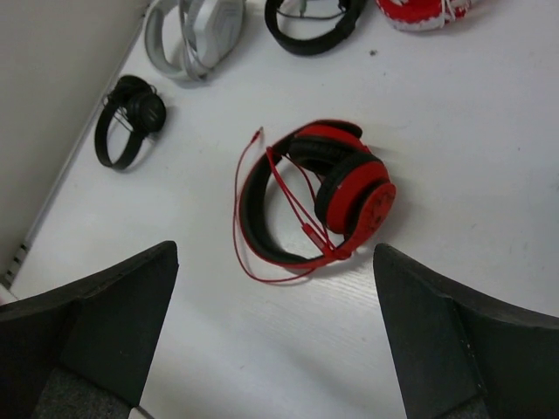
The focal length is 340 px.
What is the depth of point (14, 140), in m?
0.69
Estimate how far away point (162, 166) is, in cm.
58.3
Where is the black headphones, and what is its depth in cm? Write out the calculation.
Pixel: (133, 96)
Opposite edges: (100, 162), (152, 86)
Apparent span = √((152 − 100)² + (162 − 86)²) = 92 px
Physical span ≈ 17.2 cm
Distance = focal length × physical span / apparent span = 340 × 17.2 / 92 = 63.6 cm
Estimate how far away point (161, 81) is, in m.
0.67
